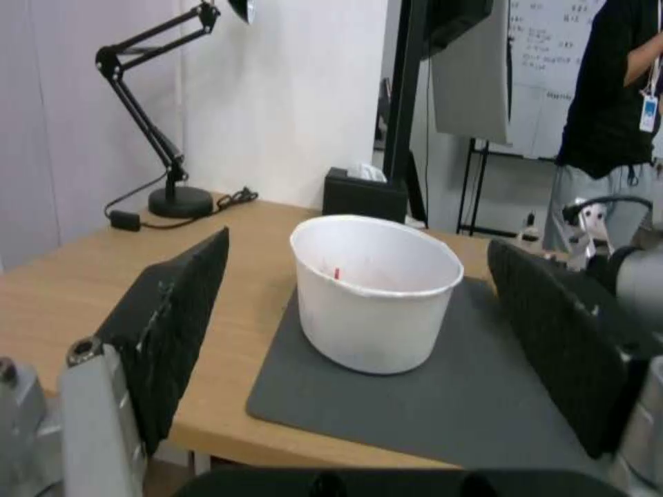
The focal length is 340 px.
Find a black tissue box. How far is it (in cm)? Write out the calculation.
Location: (364, 195)
Edge pixels: (323, 190), (407, 199)
Span in the image = sqrt((407 - 323)**2 + (199 - 190)**2) = 84 px
True span ~ 19.9 cm
Distance from the camera = focal length * true span / span in the image = 340 * 19.9 / 84 = 80.5 cm
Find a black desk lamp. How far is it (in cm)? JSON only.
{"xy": [181, 201], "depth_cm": 78.1}
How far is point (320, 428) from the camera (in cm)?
34.4
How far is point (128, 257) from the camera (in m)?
0.592
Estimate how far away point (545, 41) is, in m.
2.426
